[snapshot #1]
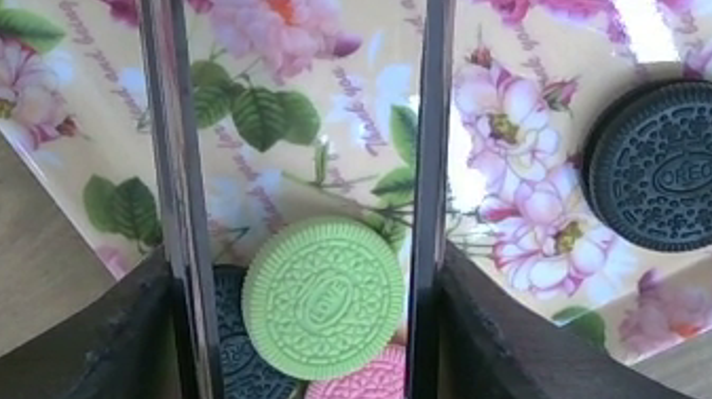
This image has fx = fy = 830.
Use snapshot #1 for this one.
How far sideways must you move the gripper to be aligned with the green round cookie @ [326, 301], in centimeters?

0.5 cm right

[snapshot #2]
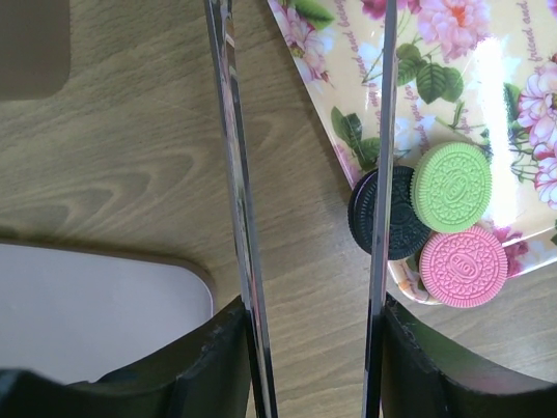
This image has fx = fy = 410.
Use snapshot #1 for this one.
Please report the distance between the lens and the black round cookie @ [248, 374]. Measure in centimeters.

22.0 cm

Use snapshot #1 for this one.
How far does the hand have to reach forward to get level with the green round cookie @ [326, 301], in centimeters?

2.8 cm

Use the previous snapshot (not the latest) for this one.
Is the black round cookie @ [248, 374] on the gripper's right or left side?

Left

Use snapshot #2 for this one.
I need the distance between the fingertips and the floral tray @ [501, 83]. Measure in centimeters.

13.9 cm

